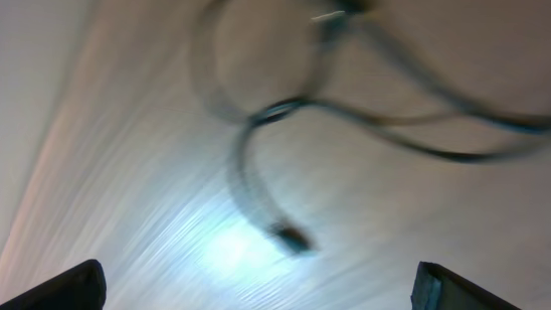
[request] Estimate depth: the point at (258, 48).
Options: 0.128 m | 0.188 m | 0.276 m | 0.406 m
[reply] 0.276 m
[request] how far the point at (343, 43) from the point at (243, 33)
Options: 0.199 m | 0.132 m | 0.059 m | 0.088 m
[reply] 0.088 m
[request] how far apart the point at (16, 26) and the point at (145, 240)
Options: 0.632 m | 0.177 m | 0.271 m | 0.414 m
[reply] 0.271 m
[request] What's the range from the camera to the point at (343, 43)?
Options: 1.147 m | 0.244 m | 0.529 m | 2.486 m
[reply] 0.244 m
